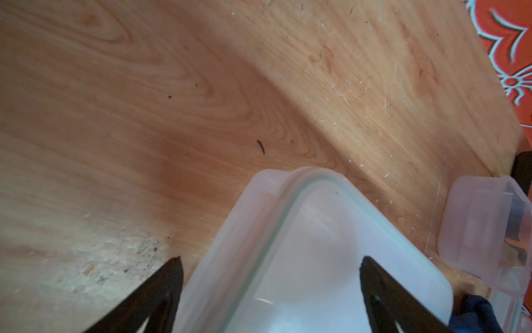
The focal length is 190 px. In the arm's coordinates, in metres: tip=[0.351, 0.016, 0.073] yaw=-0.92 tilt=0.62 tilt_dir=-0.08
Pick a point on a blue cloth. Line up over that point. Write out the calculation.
Blue cloth: at (475, 320)
Where the gripper would land: (237, 228)
Gap right in the picture ≈ 0.376 m
Gap up in the picture ≈ -0.192 m
Picture right, in the arm's axes = (cos(yaw), sin(yaw)) = (cos(-0.92), sin(-0.92)) = (0.606, -0.796)
Picture up, in the arm's axes = (-sin(yaw), cos(yaw)) = (0.796, 0.606)
Move = gap right × picture right + gap up × picture up = 0.376 × (0.606, -0.796) + (-0.192) × (0.796, 0.606) = (0.075, -0.416) m
New position = tip + move = (0.351, 0.016) + (0.075, -0.416) = (0.426, -0.400) m
Distance to move = √(0.075² + (-0.416)²) = 0.423 m
Lined up before moving (within 0.02 m)? 0.423 ≥ 0.02, so no
